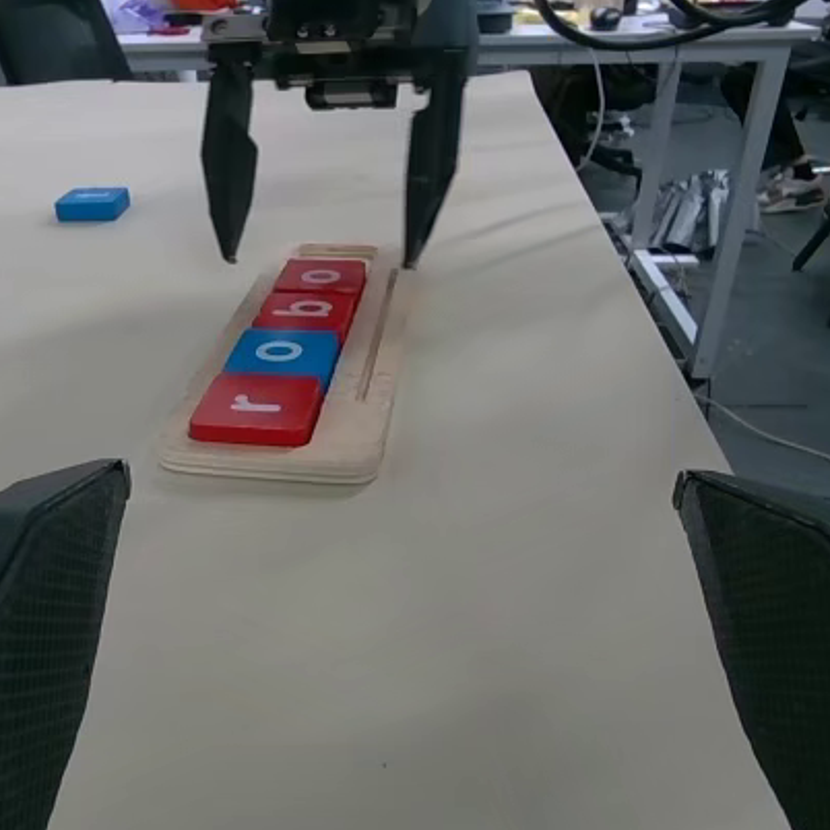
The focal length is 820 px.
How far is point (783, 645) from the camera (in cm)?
7.8
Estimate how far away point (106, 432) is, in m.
0.223
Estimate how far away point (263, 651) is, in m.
0.150
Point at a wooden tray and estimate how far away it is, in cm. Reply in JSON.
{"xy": [347, 447], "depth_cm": 20.0}
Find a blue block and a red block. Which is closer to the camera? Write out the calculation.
Blue block: at (273, 354), depth ≈ 23.7 cm
Red block: at (242, 407), depth ≈ 21.1 cm
Comparison: 21.1 < 23.7
Answer: red block
